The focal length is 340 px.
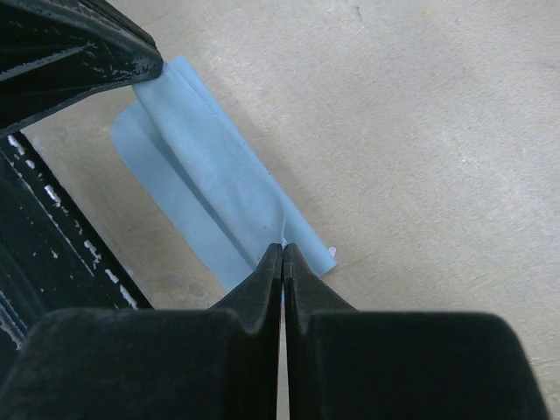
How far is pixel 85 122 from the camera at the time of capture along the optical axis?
19.1 centimetres

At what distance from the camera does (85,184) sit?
7.55 inches

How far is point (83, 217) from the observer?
192mm

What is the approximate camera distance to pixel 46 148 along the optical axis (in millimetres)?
193

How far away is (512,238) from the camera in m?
0.17

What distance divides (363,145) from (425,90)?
1.64 inches

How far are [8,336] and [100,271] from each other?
6.2 centimetres

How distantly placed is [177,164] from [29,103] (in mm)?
75

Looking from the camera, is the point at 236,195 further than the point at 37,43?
Yes

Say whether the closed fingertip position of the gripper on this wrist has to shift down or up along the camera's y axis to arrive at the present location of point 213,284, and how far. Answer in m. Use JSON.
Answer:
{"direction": "down", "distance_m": 0.022}

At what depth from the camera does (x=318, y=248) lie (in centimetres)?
17.7

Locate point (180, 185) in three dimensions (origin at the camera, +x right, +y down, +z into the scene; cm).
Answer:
(-5.7, -1.6, 18.6)

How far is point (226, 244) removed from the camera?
0.606ft

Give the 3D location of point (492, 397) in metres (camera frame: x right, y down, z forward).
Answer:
(0.018, 0.016, 0.029)

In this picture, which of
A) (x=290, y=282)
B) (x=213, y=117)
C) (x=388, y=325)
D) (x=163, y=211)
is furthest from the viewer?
(x=163, y=211)

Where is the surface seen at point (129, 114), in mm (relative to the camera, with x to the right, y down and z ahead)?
(-86, -55, 188)

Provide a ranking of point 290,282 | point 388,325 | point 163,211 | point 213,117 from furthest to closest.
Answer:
point 163,211
point 213,117
point 290,282
point 388,325

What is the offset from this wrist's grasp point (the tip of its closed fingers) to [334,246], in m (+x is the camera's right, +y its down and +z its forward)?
(0.027, 0.001, 0.030)

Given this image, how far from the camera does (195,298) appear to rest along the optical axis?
18.7cm

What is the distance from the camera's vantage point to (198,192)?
0.608 ft

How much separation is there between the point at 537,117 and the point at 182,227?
0.19m

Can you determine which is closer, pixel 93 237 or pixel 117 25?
pixel 117 25

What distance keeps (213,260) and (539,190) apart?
17.1 cm

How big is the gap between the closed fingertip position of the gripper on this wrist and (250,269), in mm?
41

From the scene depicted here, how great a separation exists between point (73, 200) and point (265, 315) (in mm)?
168

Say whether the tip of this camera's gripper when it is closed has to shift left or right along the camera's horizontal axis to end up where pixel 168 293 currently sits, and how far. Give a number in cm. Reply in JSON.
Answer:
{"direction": "left", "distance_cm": 6.4}

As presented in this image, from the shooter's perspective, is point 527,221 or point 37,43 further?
point 527,221
